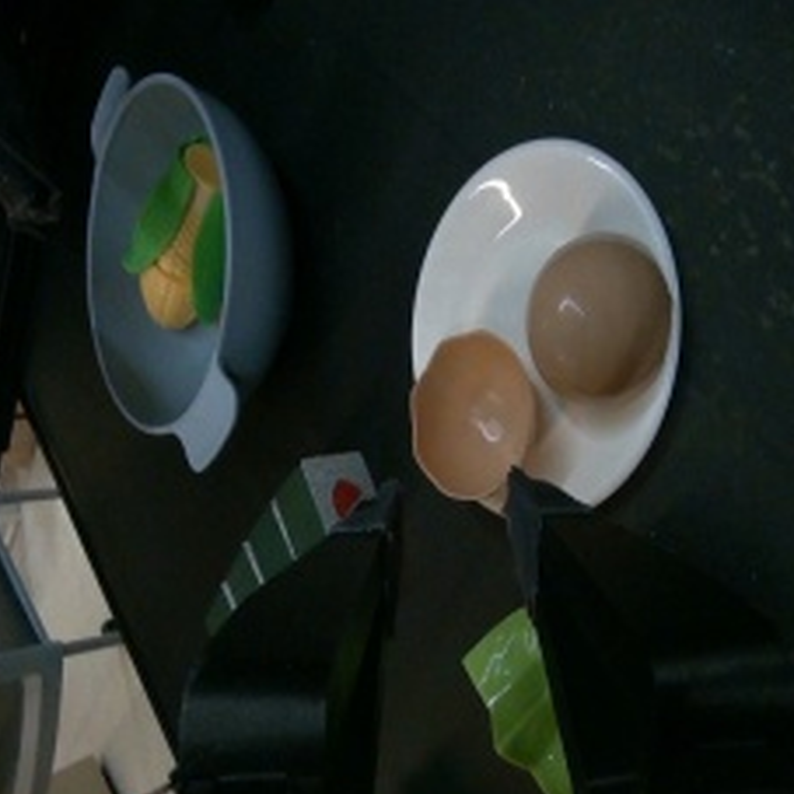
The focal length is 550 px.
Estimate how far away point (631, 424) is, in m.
0.185
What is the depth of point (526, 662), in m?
0.185
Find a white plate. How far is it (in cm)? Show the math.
Position in the image: (484, 260)
Opposite edges: (432, 246), (673, 367)
Size in the image = √((673 - 432)² + (367 - 246)²) = 270 px
True size ≈ 10.3 cm
Distance = focal length · true size / size in the image = 550 · 10.3 / 270 = 21.0 cm
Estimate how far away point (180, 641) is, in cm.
37.6
